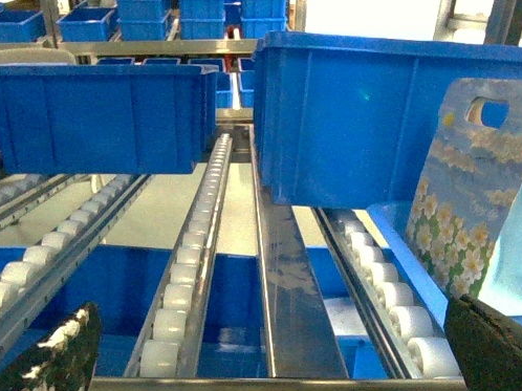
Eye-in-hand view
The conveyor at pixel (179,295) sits 25 centimeters from the gripper's fingertips.
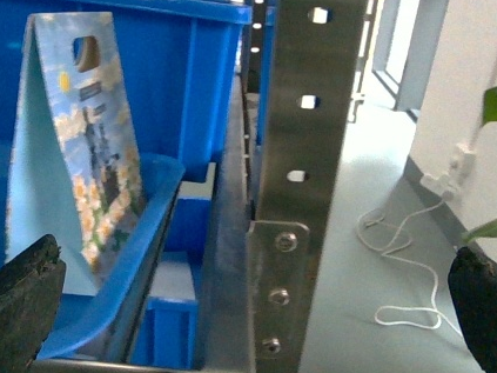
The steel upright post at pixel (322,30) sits 18 centimeters from the gripper's fingertips.
